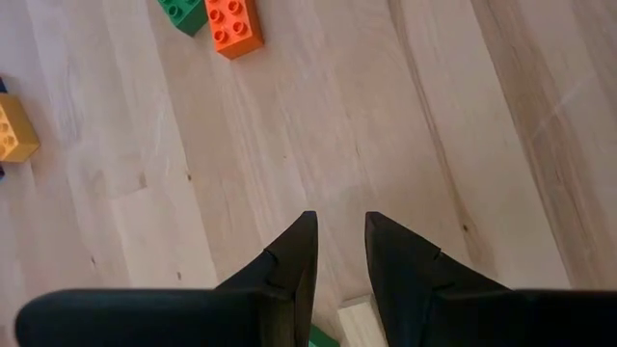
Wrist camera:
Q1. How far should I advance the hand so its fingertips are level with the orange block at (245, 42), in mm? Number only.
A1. 150

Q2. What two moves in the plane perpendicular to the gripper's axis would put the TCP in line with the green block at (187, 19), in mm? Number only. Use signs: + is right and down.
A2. [-106, -88]

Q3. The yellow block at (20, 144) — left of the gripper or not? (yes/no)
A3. Yes.

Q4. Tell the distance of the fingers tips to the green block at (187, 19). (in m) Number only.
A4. 0.219

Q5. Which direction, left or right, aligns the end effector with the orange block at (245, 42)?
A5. left

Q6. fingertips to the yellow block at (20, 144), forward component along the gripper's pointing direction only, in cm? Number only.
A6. 19.6

